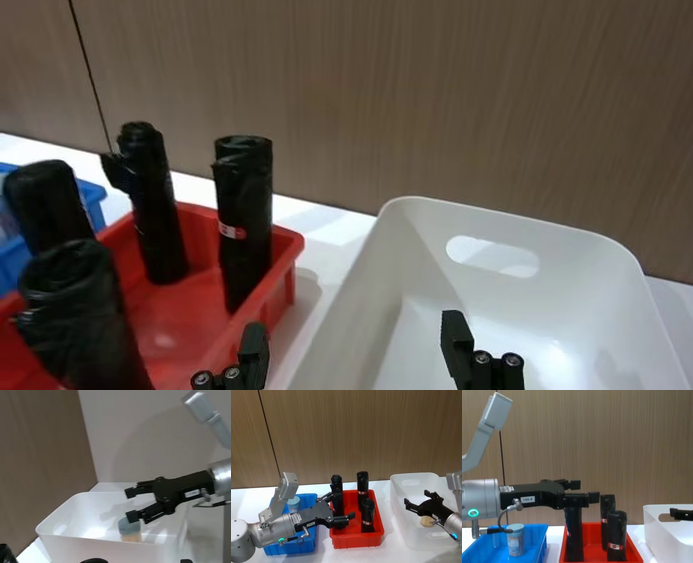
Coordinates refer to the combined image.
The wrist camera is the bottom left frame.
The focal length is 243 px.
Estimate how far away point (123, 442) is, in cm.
88.8
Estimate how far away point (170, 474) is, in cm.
88.3
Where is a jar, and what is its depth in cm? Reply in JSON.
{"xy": [128, 529], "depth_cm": 51.6}
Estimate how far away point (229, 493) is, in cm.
38.8
